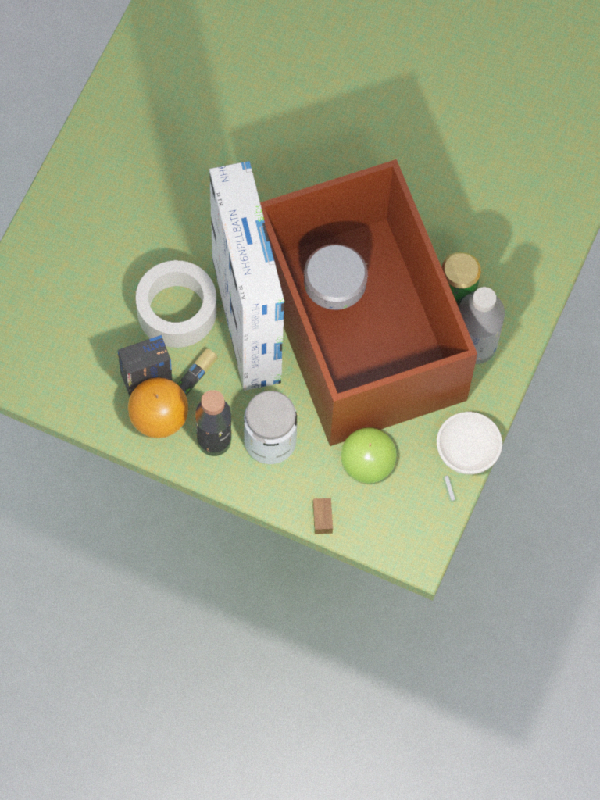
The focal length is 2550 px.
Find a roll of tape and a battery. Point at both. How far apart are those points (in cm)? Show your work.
Roll of tape: pixel (171, 278), depth ~ 351.7 cm
Battery: pixel (197, 371), depth ~ 347.4 cm
Offset in the image plane ~ 13.4 cm
Depth offset = 351.7 - 347.4 = 4.3 cm
Distance = sqrt(offset in the image plane**2 + depth offset**2) = sqrt(13.4**2 + 4.3**2) = 14.1 cm
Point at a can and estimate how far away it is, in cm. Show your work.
Location: (335, 276)
Edges: (335, 244), (335, 308)
Apparent size = 308 - 244 = 64 px
Real size ~ 8.9 cm
Distance = focal length * real size / apparent size = 2550 * 8.9 / 64 = 354.6 cm
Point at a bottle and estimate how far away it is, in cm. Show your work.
Location: (483, 321)
Edges: (468, 329), (503, 318)
Apparent size = sqrt((503 - 468)**2 + (329 - 318)**2) = 37 px
Real size ~ 4.9 cm
Distance = focal length * real size / apparent size = 2550 * 4.9 / 37 = 337.7 cm
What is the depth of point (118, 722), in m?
4.194
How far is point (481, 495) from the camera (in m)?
4.348
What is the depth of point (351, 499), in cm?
343.4
